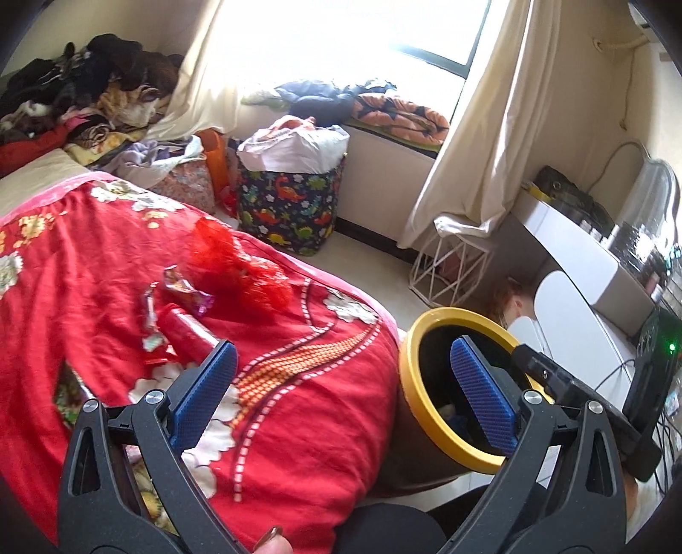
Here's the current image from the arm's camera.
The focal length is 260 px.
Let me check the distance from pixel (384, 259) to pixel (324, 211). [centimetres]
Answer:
roughly 49.2cm
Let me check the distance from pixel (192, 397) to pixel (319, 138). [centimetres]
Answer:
roughly 113.3cm
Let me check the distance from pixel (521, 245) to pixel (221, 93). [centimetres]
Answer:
roughly 198.5cm
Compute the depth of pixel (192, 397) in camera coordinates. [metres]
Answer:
0.071m, roughly.
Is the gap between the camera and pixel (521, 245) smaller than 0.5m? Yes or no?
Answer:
No.
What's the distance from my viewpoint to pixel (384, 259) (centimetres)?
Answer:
Estimated at 150.9cm.
